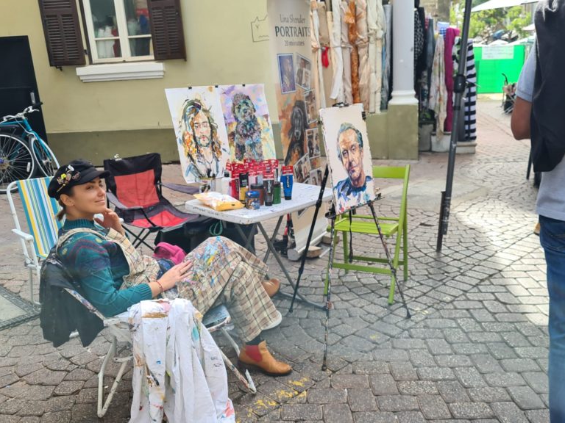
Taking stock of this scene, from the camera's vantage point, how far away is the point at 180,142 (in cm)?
409

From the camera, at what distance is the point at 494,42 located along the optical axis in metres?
21.6

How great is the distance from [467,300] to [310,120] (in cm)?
208

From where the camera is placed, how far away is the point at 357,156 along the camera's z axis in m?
3.49

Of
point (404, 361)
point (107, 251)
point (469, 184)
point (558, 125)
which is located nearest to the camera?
point (558, 125)

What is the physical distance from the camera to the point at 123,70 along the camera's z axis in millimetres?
8320

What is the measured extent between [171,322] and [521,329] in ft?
7.36

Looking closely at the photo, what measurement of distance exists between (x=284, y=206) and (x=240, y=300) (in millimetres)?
813

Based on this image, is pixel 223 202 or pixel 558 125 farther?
pixel 223 202

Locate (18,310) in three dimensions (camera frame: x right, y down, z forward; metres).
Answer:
(-1.91, 0.72, 3.94)

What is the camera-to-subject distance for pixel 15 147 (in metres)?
7.73

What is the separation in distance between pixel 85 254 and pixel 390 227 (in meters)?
2.25

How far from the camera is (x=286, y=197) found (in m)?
3.63

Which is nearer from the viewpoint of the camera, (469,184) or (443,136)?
(469,184)

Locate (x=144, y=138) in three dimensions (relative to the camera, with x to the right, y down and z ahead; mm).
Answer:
(-2218, -1179, 8686)

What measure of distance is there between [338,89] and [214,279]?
5.05 m

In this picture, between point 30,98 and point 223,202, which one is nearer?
point 223,202

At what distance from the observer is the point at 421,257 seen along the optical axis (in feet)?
15.2

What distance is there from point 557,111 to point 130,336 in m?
2.00

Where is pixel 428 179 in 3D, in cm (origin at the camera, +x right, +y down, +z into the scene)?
(208, -45, 749)

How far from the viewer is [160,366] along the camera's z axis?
2.27 meters

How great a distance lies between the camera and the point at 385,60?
8.56 meters

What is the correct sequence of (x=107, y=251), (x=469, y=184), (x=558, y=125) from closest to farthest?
(x=558, y=125) → (x=107, y=251) → (x=469, y=184)
